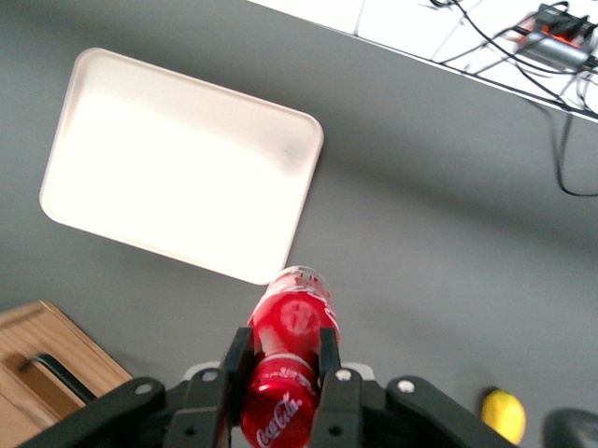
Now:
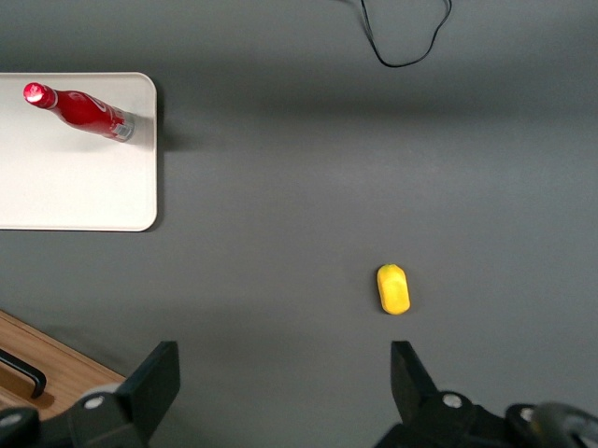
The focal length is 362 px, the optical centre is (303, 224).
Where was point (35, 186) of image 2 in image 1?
[152, 198]
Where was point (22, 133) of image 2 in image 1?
[155, 136]
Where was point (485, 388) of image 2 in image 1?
out of view
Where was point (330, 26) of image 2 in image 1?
[521, 131]
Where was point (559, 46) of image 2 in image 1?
out of view
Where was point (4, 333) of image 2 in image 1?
[78, 357]
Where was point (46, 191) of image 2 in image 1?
[161, 208]
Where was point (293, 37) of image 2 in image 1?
[481, 130]
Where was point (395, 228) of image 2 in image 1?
[518, 353]
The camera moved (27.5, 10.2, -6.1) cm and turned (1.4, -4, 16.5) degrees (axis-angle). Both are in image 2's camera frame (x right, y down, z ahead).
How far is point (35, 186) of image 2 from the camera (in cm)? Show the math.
In image 1: (152, 198)
Lens distortion: small
Without the rotation = (152, 198) rotated by (-1.4, 4, -16.5) degrees = (181, 247)
Disparity in x = 181 - 35 = 146 px
Pixels from centre = 181 - 303 = -122 px
Depth = (focal length * move right - pixels from centre * move ahead) / disparity = (362 * 27.5 - (-122) * (-6.1)) / 146 = (9955 - 744.2) / 146 = 9210.8 / 146 = 63.1 cm
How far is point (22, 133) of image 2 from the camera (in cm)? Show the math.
In image 1: (155, 136)
Lens distortion: small
Without the rotation = (155, 136) rotated by (-1.4, 4, -16.5) degrees = (167, 188)
Disparity in x = 167 - 22 = 145 px
Pixels from centre = 167 - 303 = -136 px
Depth = (focal length * move right - pixels from centre * move ahead) / disparity = (362 * 27.5 - (-136) * (-6.1)) / 145 = (9955 - 829.6) / 145 = 9125.4 / 145 = 62.9 cm
